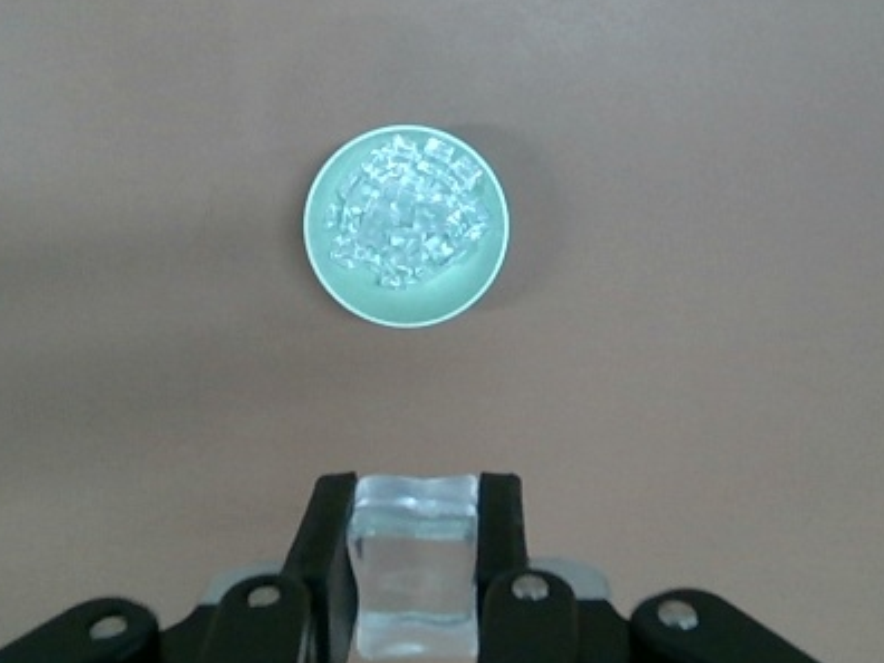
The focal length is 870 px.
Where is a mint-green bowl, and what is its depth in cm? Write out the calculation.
Position in the image: (420, 304)
Opposite edges: (304, 226), (507, 226)
Size in pixels = 507 - 304 = 203 px
Real size ~ 13.6 cm
Depth = focal length * real size / size in pixels = 870 * 13.6 / 203 = 58.3 cm
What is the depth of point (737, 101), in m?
0.617
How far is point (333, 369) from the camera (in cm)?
63.4
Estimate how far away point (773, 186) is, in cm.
62.5
